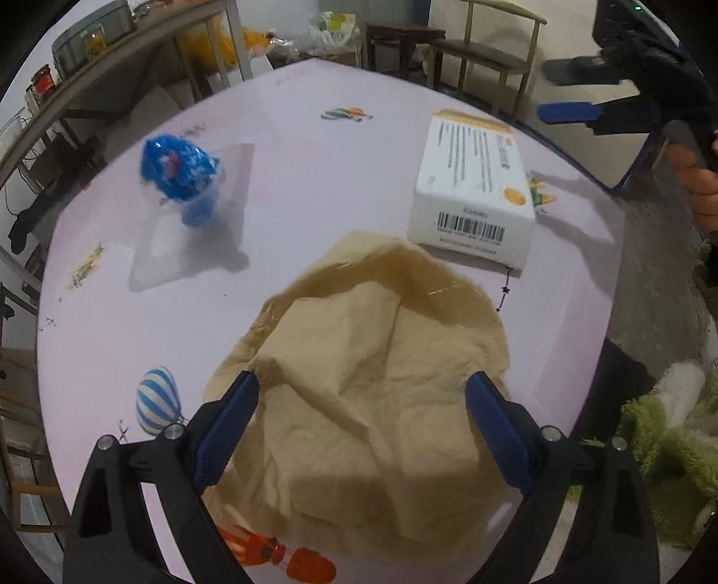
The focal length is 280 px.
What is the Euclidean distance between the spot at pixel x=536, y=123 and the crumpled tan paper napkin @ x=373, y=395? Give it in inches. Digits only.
64.0
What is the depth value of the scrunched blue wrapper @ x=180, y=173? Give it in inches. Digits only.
4.2
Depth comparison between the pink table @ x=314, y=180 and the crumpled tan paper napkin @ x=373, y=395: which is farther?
pink table
